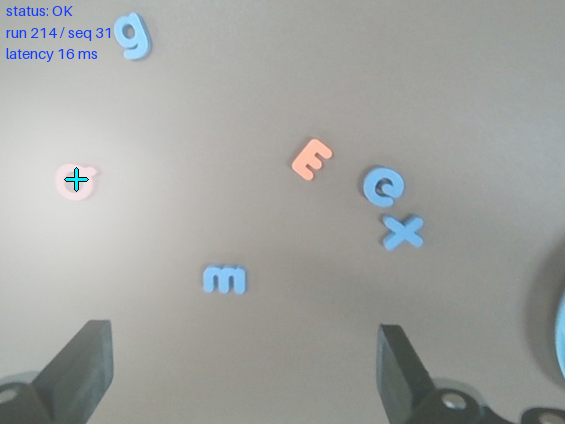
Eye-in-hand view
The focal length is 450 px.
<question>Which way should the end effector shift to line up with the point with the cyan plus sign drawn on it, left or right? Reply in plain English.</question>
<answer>From the hand's current position, the point with the cyan plus sign drawn on it is to the left.</answer>
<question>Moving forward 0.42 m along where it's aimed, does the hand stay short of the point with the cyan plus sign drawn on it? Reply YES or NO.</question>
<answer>NO</answer>
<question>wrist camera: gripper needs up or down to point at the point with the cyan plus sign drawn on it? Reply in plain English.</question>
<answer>Pointing the TCP at the point with the cyan plus sign drawn on it means moving it in the image up.</answer>
